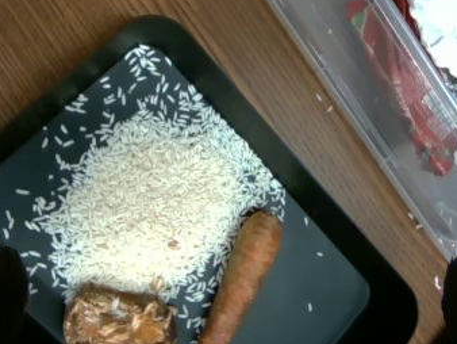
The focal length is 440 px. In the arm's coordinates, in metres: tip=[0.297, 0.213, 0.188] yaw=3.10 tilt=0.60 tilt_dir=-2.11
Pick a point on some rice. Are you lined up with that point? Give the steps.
Rice: pixel (153, 190)
Spot straight below the gripper: (141, 186)
Offset right in the image ~ 0.008 m
Offset up in the image ~ -0.002 m
Image right, in the arm's axes = (cos(yaw), sin(yaw)) = (cos(3.10), sin(3.10)) = (-0.999, 0.042)
Image up, in the arm's axes = (-sin(yaw), cos(yaw)) = (-0.042, -0.999)
Move = offset right * image right + offset up * image up = 0.008 * (-0.999, 0.042) + (-0.002) * (-0.042, -0.999) = (-0.008, 0.002) m
Target = tip + move = (0.297, 0.213) + (-0.008, 0.002) = (0.289, 0.215) m
Length of the move = sqrt((-0.008)**2 + 0.002**2) = 0.008 m
Lined up (within 0.02 m)? 0.008 < 0.02, so yes
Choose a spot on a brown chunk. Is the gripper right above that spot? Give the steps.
Brown chunk: pixel (118, 325)
Spot straight below the gripper: (141, 186)
Offset right in the image ~ -0.013 m
Offset up in the image ~ -0.078 m
Image right, in the arm's axes = (cos(yaw), sin(yaw)) = (cos(3.10), sin(3.10)) = (-0.999, 0.042)
Image up, in the arm's axes = (-sin(yaw), cos(yaw)) = (-0.042, -0.999)
Move = offset right * image right + offset up * image up = -0.013 * (-0.999, 0.042) + (-0.078) * (-0.042, -0.999) = (0.016, 0.077) m
Target = tip + move = (0.297, 0.213) + (0.016, 0.077) = (0.313, 0.290) m
Length of the move = sqrt(0.016**2 + 0.077**2) = 0.079 m
Lined up (within 0.02 m)? 0.079 >= 0.02, so no
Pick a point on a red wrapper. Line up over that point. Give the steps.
Red wrapper: pixel (413, 103)
Spot straight below the gripper: (141, 186)
Offset right in the image ~ 0.165 m
Offset up in the image ~ 0.056 m
Image right, in the arm's axes = (cos(yaw), sin(yaw)) = (cos(3.10), sin(3.10)) = (-0.999, 0.042)
Image up, in the arm's axes = (-sin(yaw), cos(yaw)) = (-0.042, -0.999)
Move = offset right * image right + offset up * image up = 0.165 * (-0.999, 0.042) + 0.056 * (-0.042, -0.999) = (-0.167, -0.049) m
Target = tip + move = (0.297, 0.213) + (-0.167, -0.049) = (0.130, 0.164) m
Length of the move = sqrt((-0.167)**2 + (-0.049)**2) = 0.174 m
Already lined up (within 0.02 m)? 0.174 >= 0.02, so no
